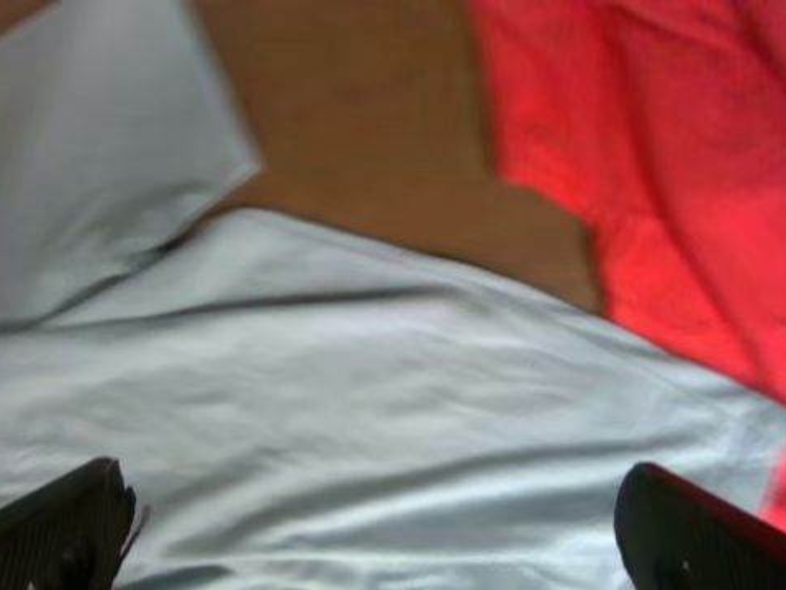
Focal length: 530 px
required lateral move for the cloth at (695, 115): right
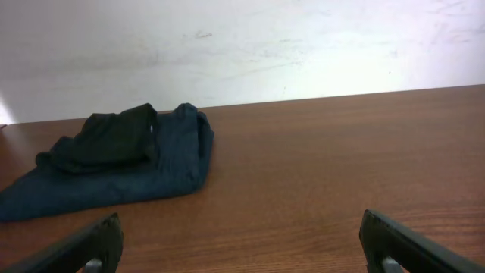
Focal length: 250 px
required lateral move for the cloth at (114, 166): left
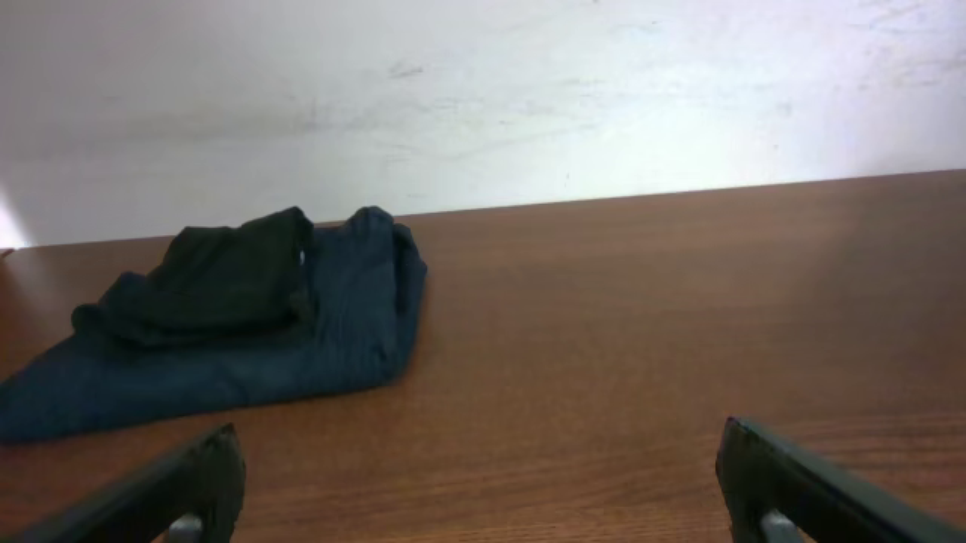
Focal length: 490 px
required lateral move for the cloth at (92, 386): left
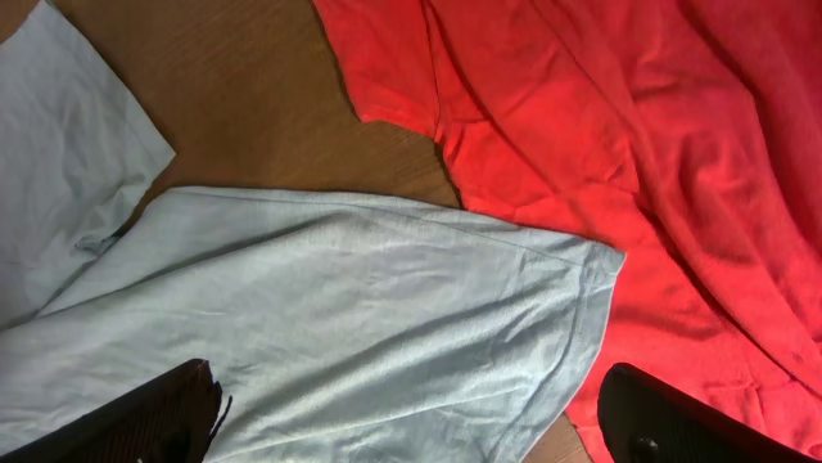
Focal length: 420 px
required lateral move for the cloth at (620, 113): right
